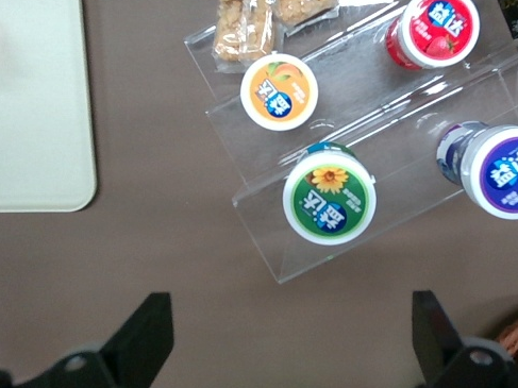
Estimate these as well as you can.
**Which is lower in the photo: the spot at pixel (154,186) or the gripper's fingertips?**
The gripper's fingertips.

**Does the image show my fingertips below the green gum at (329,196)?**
Yes.

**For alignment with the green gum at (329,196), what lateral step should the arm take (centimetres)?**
Right: 1.4 cm.

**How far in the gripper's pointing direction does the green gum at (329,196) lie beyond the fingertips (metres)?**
0.084 m.

